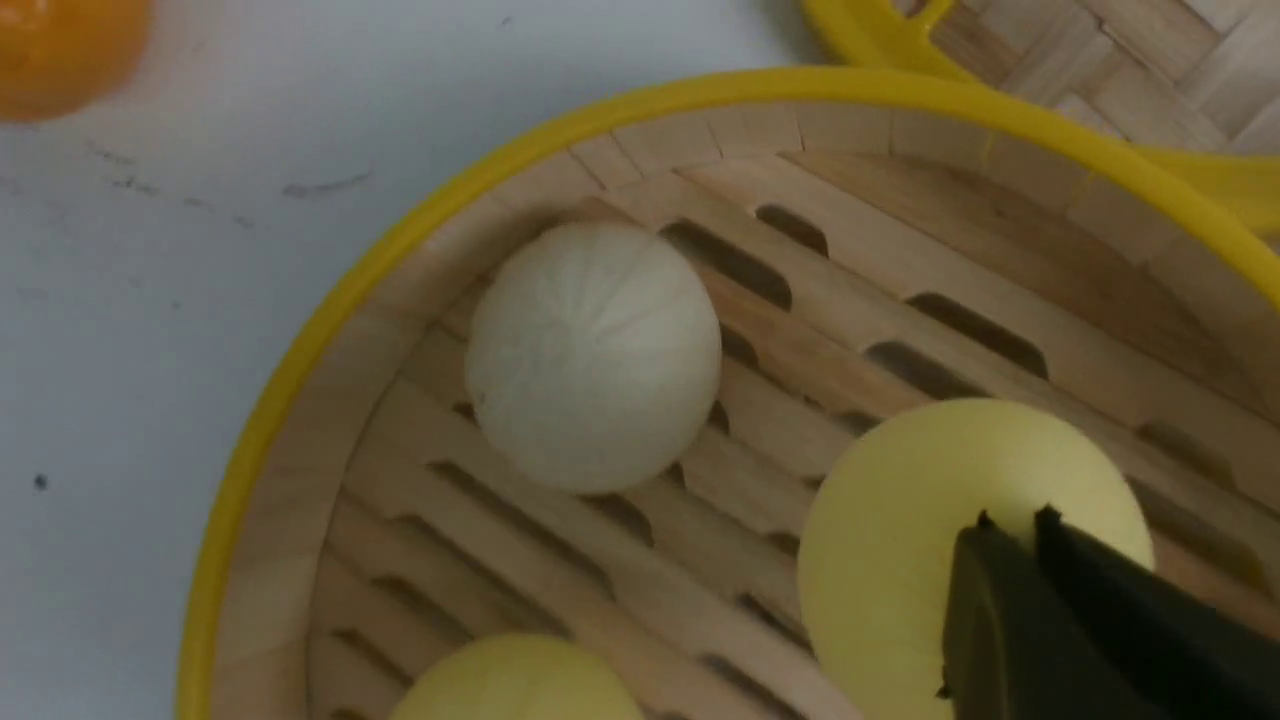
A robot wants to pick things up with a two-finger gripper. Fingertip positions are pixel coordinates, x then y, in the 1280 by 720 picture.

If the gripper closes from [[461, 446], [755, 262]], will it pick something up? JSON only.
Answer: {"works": true}

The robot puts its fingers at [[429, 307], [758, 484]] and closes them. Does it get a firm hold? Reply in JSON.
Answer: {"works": false, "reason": "blocked"}

